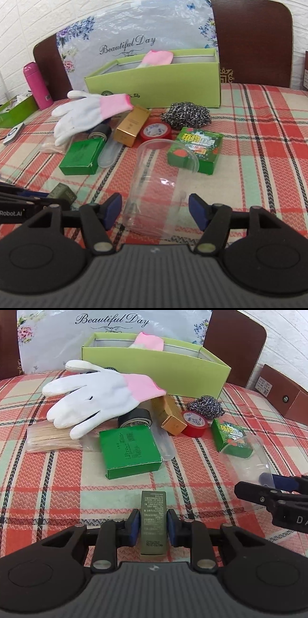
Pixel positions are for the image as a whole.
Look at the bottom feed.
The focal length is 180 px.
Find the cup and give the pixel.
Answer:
[246,457]

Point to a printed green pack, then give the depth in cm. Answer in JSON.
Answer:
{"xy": [229, 438], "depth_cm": 25.3}

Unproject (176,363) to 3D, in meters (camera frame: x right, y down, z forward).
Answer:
(0.039, -0.179, 0.274)

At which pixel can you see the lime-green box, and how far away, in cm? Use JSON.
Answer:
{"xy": [156, 364], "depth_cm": 27.2}

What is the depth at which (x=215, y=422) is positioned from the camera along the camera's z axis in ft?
0.902

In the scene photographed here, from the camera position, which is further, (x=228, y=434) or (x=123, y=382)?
(x=228, y=434)

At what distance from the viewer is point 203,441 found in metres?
0.263

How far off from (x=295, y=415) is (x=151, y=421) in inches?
20.56

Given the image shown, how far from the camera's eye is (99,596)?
0.135 feet

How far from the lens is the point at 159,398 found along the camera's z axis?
25.9 centimetres

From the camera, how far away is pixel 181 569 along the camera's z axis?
5.6 centimetres

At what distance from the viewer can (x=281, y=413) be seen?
1.410 ft

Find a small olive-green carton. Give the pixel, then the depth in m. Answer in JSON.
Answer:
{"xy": [153, 511], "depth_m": 0.141}

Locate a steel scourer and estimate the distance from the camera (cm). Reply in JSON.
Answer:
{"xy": [205, 405], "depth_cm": 27.4}

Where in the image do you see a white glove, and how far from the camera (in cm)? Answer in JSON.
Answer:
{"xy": [99, 393], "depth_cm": 20.3}

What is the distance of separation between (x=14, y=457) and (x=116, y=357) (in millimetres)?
218

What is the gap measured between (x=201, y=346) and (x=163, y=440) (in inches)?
13.23

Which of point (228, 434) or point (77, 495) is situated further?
point (228, 434)

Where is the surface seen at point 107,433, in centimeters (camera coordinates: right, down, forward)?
(-5.6, -3.7, 20.7)

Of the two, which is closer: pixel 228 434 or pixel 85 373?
pixel 85 373

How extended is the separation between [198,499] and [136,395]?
0.518 feet

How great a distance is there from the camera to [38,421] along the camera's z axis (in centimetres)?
22.3

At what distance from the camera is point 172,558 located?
5.59 inches
